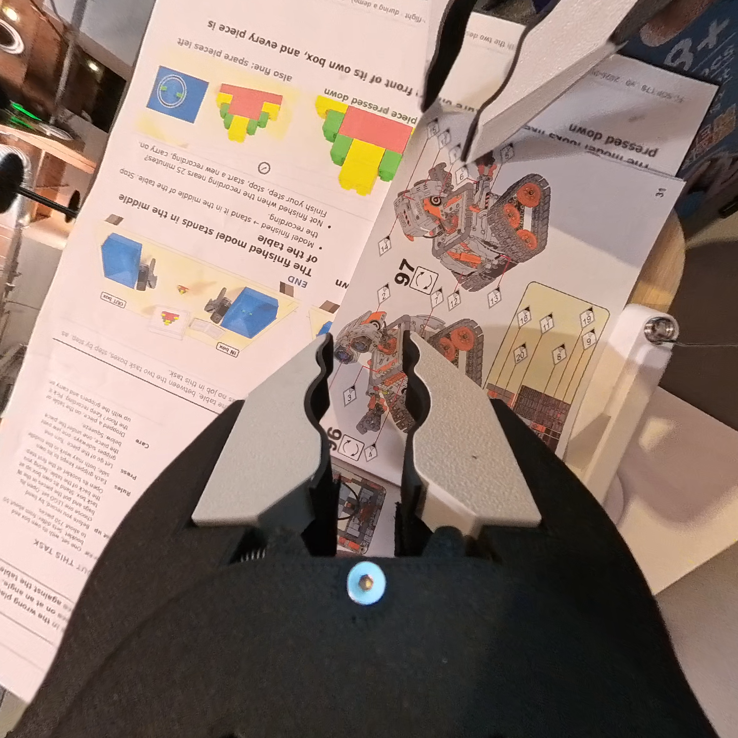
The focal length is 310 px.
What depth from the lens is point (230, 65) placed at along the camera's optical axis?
0.17 metres

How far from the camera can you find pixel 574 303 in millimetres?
143

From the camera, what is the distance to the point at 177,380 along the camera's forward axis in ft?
0.55

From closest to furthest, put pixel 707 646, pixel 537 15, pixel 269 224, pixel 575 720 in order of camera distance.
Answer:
pixel 575 720, pixel 537 15, pixel 269 224, pixel 707 646

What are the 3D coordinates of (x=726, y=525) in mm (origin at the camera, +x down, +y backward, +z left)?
(105, -209, -241)

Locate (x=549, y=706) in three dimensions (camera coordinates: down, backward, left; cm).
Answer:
(4.2, -3.8, -2.2)

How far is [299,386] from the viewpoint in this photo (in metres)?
0.10

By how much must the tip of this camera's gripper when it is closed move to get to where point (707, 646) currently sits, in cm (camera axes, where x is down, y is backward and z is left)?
(19.8, -5.1, -22.2)

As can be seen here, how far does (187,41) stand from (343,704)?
0.890ft

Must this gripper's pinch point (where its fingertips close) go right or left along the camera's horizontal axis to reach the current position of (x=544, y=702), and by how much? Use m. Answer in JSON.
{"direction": "right", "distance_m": 0.022}

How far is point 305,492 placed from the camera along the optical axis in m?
0.07

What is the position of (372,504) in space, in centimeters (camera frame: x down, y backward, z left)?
(6.2, -14.2, -0.2)

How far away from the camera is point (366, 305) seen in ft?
0.50

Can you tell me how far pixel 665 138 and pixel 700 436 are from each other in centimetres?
20.9

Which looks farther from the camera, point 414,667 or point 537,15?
point 537,15

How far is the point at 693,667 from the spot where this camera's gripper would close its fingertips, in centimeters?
30.6

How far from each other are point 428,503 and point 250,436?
4.8 cm

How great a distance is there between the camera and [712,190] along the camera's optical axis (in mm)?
256

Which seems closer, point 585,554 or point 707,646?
point 585,554

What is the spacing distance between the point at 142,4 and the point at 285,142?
7.71m

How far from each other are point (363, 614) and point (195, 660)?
0.02 m

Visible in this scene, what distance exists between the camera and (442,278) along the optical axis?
0.15 meters

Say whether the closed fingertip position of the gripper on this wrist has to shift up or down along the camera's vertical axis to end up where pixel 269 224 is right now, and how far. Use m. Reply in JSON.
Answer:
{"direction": "up", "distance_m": 0.061}

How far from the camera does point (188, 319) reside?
0.17 m

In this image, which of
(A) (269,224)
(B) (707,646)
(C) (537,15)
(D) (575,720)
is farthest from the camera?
(B) (707,646)

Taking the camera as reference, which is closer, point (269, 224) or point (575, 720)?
point (575, 720)

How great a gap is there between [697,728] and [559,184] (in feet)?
0.57
